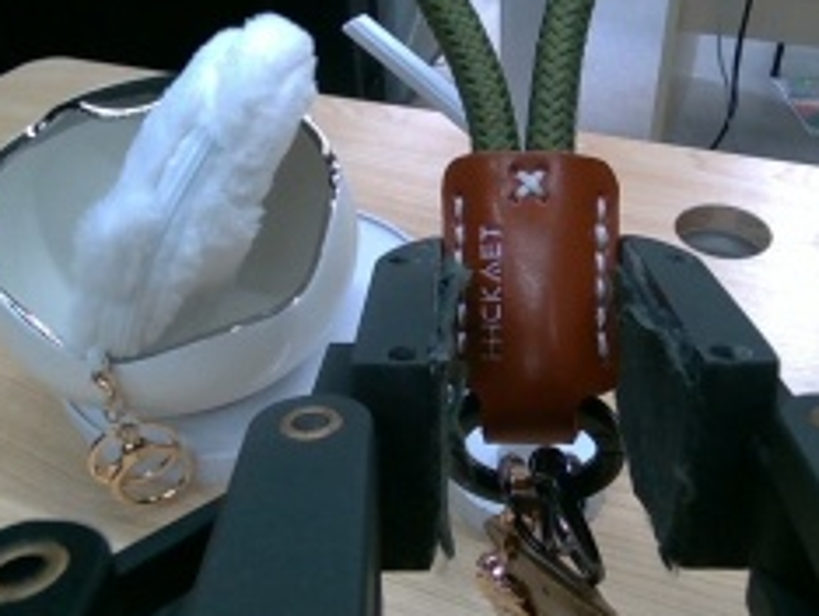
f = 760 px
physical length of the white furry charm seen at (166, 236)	0.12 m
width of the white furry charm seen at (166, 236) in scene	0.04 m
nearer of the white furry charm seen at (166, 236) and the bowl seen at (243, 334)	The white furry charm
